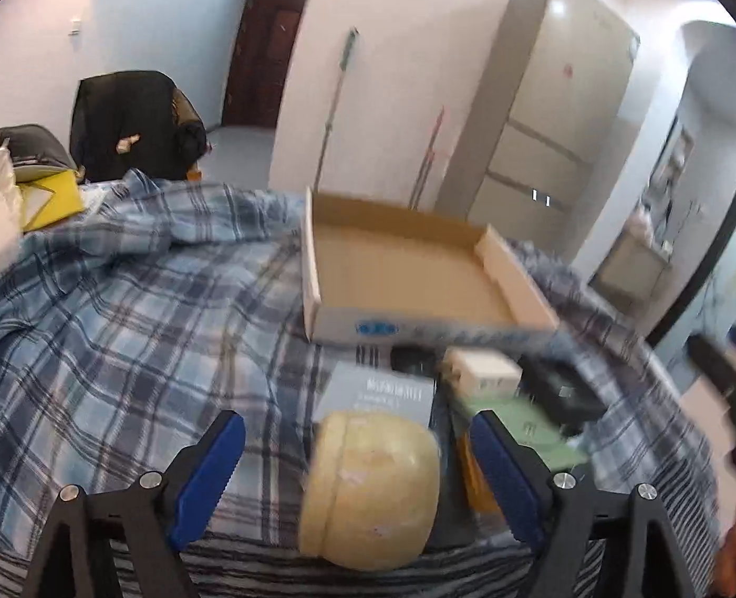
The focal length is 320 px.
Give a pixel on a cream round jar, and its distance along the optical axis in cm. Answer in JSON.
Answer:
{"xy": [371, 489], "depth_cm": 9.7}

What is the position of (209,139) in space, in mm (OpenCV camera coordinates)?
(-1750, -1838, 3000)

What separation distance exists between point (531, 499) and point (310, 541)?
3.12 inches

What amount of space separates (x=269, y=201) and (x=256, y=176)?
231.5cm

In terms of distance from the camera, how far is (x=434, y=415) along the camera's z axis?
0.652ft

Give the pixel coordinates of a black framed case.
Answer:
(560,391)

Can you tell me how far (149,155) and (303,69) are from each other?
2.743 ft

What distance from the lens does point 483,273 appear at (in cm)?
39.3

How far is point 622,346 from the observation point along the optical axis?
0.325m

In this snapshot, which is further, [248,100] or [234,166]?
[248,100]

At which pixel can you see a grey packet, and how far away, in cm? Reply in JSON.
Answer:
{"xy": [379, 397], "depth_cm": 18.0}

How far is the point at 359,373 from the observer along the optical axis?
19.4 centimetres

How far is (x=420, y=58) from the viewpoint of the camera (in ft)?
4.177

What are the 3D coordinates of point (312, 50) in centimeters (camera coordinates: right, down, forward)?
(-25.4, -123.2, 122.5)

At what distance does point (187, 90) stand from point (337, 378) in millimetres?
3498

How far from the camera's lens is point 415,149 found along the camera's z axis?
1.582 metres

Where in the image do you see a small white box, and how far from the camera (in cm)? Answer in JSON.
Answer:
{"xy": [484, 376], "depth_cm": 21.0}

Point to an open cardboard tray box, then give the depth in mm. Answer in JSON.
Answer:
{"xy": [400, 271], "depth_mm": 338}

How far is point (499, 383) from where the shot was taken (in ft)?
0.705

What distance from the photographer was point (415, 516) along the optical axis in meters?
0.094

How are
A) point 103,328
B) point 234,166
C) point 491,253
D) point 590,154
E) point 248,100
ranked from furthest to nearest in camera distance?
point 248,100 → point 234,166 → point 590,154 → point 491,253 → point 103,328

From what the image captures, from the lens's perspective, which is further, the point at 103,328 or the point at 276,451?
the point at 103,328
